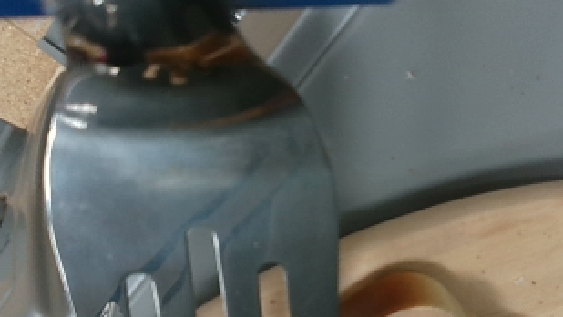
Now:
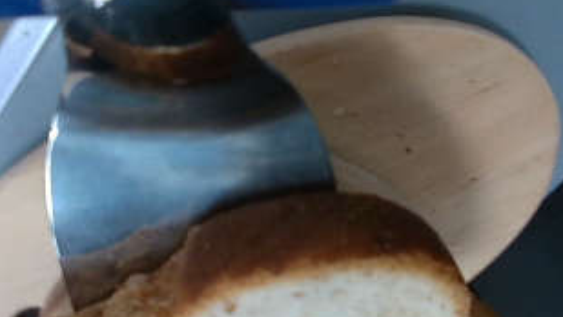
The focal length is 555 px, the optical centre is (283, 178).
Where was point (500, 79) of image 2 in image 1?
out of view
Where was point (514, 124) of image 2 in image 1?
out of view
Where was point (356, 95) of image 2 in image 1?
[541, 264]
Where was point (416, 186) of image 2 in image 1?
out of view
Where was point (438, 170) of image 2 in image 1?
out of view
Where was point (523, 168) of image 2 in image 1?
out of view
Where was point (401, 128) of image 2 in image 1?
out of view
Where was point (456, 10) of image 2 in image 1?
out of view
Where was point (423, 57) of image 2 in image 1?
out of view
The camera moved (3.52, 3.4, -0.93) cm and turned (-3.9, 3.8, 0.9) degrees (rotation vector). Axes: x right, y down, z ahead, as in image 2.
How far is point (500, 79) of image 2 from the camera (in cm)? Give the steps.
In image 1: out of view, so can't triangulate
Depth by eye ≈ 16.2 cm
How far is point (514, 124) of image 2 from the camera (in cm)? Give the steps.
In image 1: out of view, so can't triangulate
Depth by eye ≈ 17.2 cm
